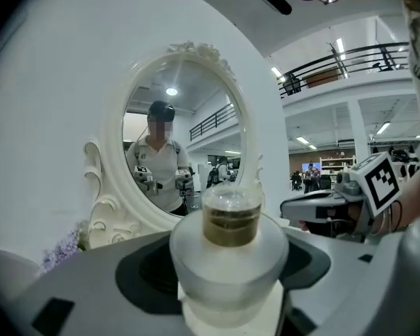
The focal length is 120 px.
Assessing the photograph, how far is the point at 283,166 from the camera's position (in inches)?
30.19

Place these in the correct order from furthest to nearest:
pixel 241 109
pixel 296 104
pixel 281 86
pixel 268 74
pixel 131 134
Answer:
pixel 281 86
pixel 296 104
pixel 268 74
pixel 241 109
pixel 131 134

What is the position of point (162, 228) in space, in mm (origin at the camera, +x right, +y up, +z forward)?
(-122, -152, 266)

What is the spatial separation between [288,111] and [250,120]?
108.01 inches

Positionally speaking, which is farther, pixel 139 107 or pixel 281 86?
pixel 281 86

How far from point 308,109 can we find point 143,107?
9.981ft

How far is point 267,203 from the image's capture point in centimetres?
56.5

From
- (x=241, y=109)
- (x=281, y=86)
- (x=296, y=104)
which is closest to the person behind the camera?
(x=241, y=109)

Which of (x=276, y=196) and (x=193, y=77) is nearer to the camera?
(x=193, y=77)

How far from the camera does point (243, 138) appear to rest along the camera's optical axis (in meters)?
0.511

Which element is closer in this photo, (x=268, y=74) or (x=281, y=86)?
(x=268, y=74)

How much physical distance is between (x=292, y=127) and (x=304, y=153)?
2.314 metres

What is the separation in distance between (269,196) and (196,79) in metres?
0.668

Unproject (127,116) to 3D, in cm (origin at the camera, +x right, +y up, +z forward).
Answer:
(-21.9, 13.5, 26.3)

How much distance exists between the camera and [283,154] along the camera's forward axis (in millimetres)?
773

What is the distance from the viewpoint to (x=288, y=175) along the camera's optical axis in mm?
831

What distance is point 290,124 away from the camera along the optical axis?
2858 mm

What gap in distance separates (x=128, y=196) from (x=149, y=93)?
295 mm

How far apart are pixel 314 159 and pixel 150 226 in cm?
621.6

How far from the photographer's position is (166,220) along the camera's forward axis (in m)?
0.273

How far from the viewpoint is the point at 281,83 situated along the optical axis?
2.523 metres

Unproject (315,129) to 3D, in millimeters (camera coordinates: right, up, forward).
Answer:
(3444, 1335, 2818)

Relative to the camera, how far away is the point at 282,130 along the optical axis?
803mm
